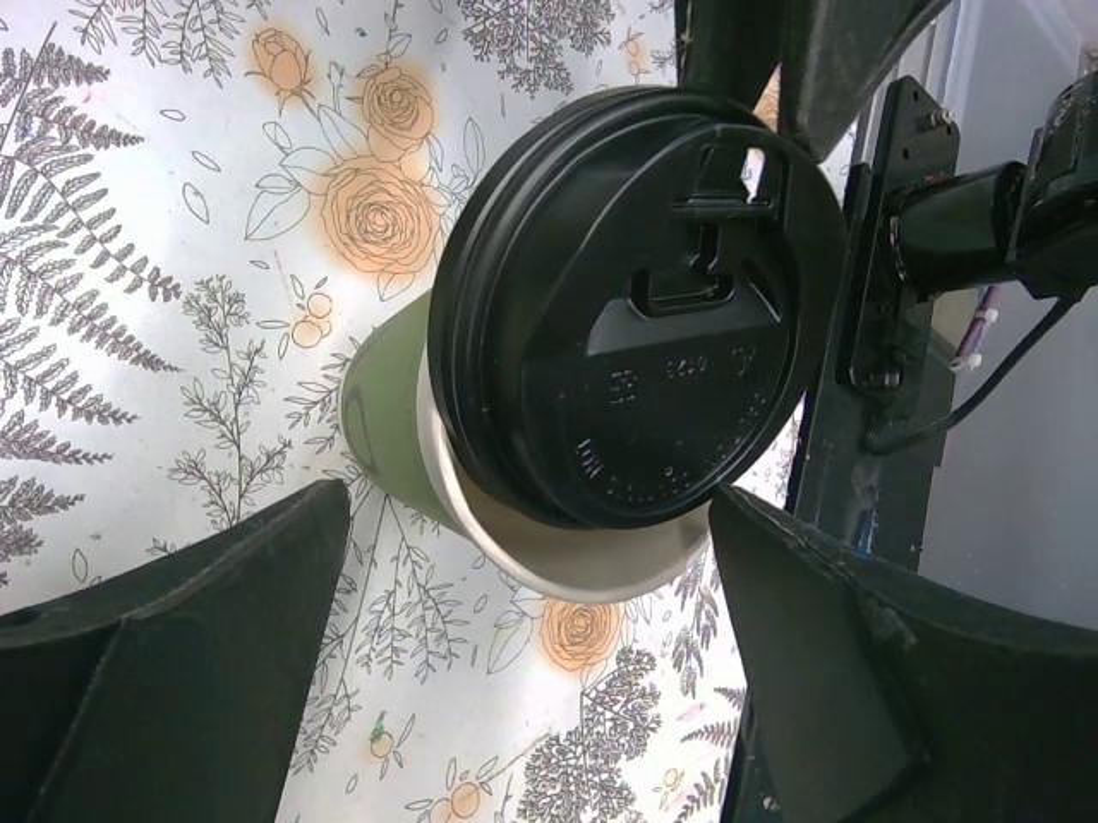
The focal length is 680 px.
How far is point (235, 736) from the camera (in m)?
0.096
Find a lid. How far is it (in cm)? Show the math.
Pixel: (623, 321)
Opposite edges: (527, 514), (732, 104)
Size in pixels = √((732 - 527)² + (514 - 104)²) = 458 px
True size ≈ 8.0 cm
Depth = focal length · true size / size in pixels = 680 · 8.0 / 458 = 11.9 cm
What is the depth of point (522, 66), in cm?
26.3
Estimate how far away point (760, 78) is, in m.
0.137
